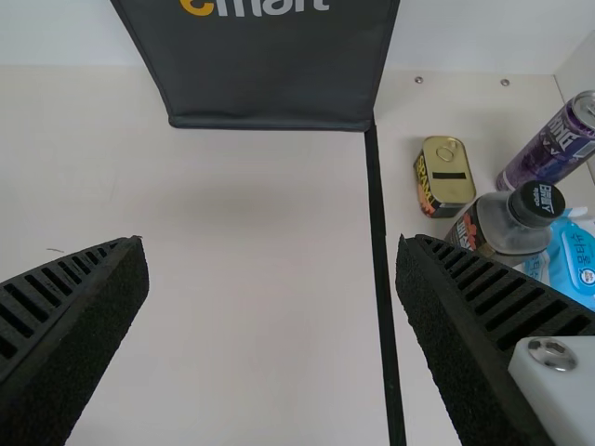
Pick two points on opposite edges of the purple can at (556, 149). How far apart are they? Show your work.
True size ≈ 5.7 cm
Endpoints: (538, 132), (575, 168)
Apparent size = sqrt((575 - 538)^2 + (168 - 132)^2) = 52 px
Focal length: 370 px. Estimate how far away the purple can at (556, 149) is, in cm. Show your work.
Distance from the camera = focal length * true size / apparent size = 370 * 5.7 / 52 = 40.6 cm
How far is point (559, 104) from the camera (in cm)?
57.3
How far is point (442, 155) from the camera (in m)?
0.479
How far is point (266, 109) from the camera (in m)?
0.509
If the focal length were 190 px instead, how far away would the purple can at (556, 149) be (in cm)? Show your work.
Distance from the camera = focal length * true size / apparent size = 190 * 5.7 / 52 = 20.8 cm
